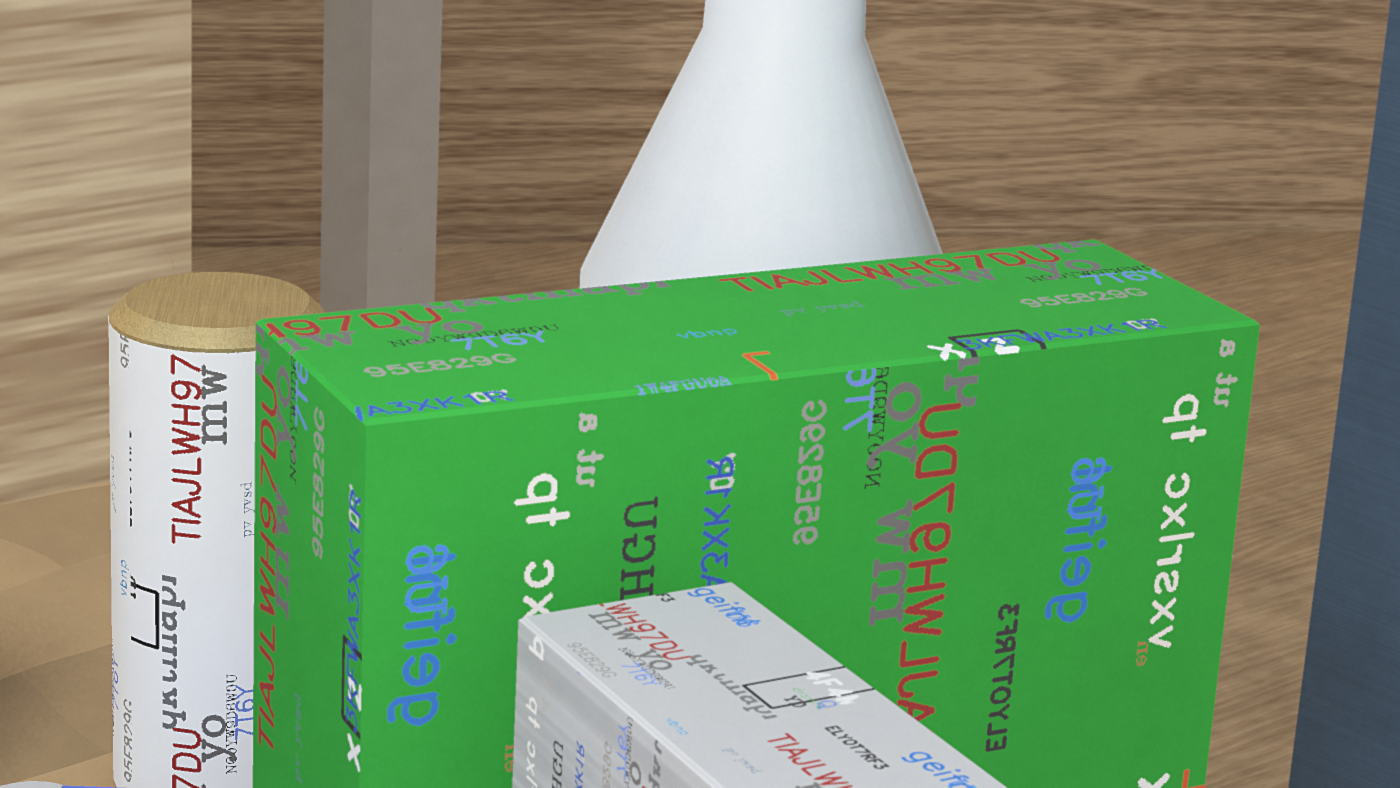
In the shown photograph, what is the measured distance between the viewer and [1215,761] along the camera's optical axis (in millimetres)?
2330

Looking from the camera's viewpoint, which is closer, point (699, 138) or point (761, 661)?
point (761, 661)

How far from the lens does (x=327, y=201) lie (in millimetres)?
2525

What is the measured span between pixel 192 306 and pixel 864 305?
0.842 feet

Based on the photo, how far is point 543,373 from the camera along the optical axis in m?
0.505

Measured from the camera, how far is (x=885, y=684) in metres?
0.542

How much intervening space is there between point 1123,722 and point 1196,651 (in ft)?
0.062

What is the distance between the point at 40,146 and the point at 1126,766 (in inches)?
25.48

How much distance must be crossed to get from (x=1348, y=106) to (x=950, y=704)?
127.57 inches

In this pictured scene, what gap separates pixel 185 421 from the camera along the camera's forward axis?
74.5 cm

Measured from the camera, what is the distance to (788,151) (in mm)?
593

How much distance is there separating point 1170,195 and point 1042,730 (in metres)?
3.161

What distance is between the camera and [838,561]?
52.9 centimetres

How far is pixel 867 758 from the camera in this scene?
439 mm

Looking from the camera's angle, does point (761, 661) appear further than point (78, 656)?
No

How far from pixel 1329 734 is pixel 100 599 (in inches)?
46.89

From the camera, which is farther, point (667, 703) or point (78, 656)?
point (78, 656)

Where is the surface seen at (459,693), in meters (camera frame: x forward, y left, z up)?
(0.503, 0.039, -0.049)

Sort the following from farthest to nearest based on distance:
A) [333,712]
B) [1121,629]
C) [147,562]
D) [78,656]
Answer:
[78,656] → [147,562] → [1121,629] → [333,712]

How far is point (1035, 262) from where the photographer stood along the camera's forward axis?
58.0 cm

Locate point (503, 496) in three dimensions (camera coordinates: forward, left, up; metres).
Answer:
(0.495, 0.031, -0.016)

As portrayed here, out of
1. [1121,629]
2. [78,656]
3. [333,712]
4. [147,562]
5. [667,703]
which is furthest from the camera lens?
[78,656]

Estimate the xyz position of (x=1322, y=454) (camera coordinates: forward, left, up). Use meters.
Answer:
(2.984, -0.601, -0.058)
